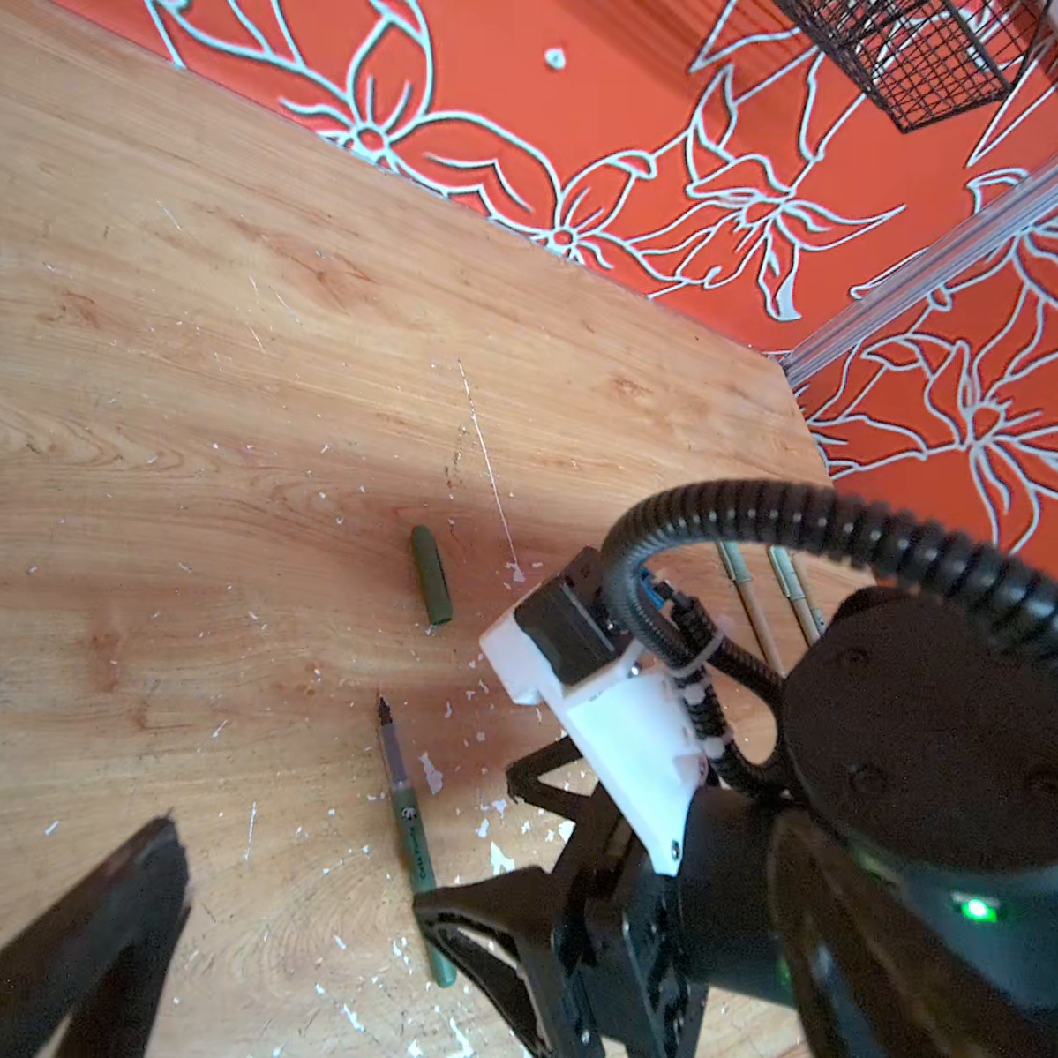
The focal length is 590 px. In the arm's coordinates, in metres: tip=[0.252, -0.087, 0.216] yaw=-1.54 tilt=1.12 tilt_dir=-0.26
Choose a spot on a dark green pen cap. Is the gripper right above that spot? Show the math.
Dark green pen cap: pixel (431, 571)
Where the gripper would land: (205, 899)
Offset right in the picture ≈ 0.094 m
Offset up in the picture ≈ 0.161 m
Picture right, in the arm's axes = (cos(yaw), sin(yaw)) = (cos(-1.54), sin(-1.54)) = (0.031, -1.000)
Picture up, in the arm's axes = (-sin(yaw), cos(yaw)) = (1.000, 0.031)
Move = offset right × picture right + offset up × picture up = 0.094 × (0.031, -1.000) + 0.161 × (1.000, 0.031) = (0.164, -0.089) m
New position = tip + move = (0.252, -0.087) + (0.164, -0.089) = (0.416, -0.176) m
Length of the move = √(0.164² + (-0.089)²) = 0.187 m
Lined up (within 0.02 m)? 0.187 ≥ 0.02, so no
